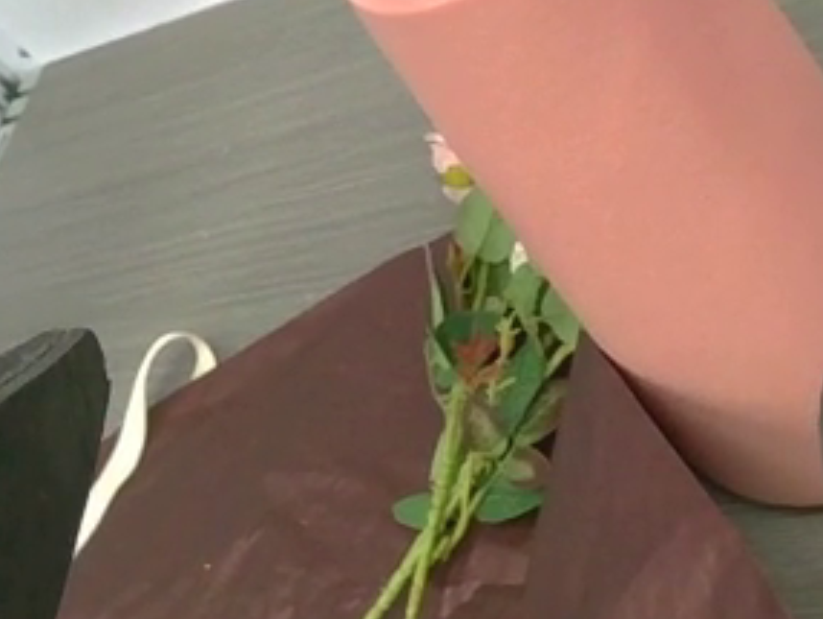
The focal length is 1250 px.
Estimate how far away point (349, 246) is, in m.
0.705
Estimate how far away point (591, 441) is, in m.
0.420
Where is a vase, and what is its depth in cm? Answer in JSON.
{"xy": [614, 79], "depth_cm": 31.4}
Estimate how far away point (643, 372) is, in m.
0.415
